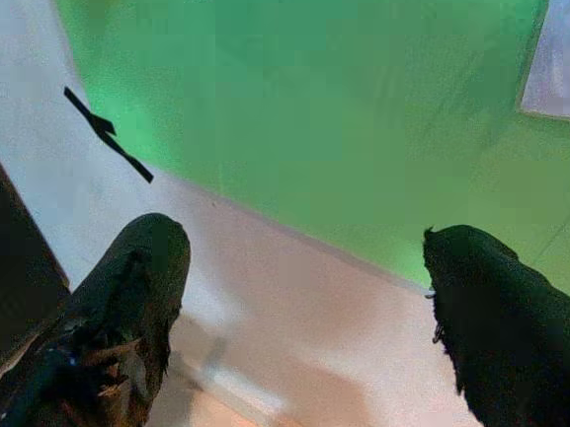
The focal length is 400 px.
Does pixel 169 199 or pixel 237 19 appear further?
pixel 169 199

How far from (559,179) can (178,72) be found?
0.26m

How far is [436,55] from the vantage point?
19.9 centimetres

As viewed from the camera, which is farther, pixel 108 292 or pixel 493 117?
pixel 493 117

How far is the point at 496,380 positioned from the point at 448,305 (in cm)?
1.8

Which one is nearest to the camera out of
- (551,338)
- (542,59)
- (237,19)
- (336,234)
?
(551,338)

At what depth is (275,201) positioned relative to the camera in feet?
1.09

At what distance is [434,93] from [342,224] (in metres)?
0.13

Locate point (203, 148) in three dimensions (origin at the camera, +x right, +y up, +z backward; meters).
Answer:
(-0.070, 0.055, -0.337)

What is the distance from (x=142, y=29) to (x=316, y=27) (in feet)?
0.47

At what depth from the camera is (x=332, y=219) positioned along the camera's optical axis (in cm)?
30.9

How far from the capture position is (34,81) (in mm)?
413

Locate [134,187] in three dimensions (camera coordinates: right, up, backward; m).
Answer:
(-0.168, 0.029, -0.442)

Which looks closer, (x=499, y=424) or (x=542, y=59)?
(x=499, y=424)

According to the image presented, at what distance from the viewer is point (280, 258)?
1.256 ft

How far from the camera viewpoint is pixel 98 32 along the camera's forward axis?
313mm

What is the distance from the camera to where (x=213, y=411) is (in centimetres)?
76.4

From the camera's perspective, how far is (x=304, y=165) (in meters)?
0.29

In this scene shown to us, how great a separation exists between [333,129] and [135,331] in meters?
0.21

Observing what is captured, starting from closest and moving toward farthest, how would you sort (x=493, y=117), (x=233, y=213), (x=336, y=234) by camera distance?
(x=493, y=117) → (x=336, y=234) → (x=233, y=213)

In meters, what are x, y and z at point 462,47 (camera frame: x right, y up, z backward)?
(0.086, 0.080, -0.191)

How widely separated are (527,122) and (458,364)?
162mm

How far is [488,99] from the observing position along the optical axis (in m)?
0.20
